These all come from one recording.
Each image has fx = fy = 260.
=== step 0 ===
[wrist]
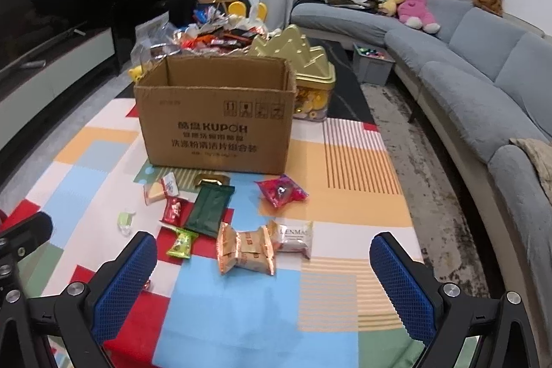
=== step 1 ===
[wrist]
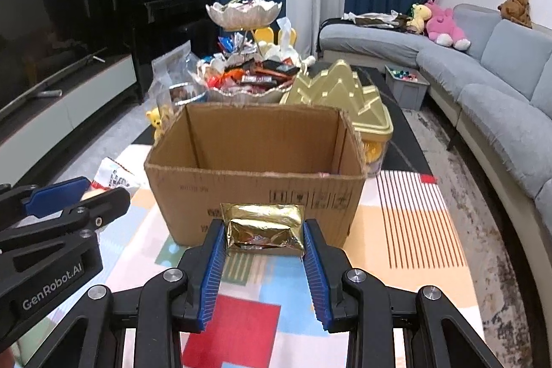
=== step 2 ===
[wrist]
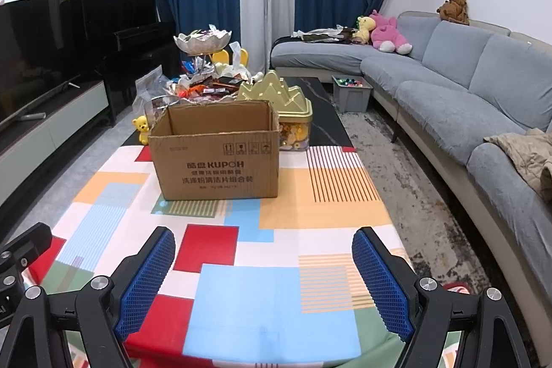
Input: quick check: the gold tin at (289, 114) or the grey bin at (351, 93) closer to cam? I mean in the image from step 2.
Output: Of the two, the gold tin at (289, 114) and the grey bin at (351, 93), the one nearest the camera is the gold tin.
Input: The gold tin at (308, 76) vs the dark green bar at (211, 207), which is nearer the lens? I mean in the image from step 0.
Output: Comparing the gold tin at (308, 76) with the dark green bar at (211, 207), the nearer to the camera is the dark green bar.
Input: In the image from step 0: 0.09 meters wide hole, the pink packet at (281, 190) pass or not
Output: yes
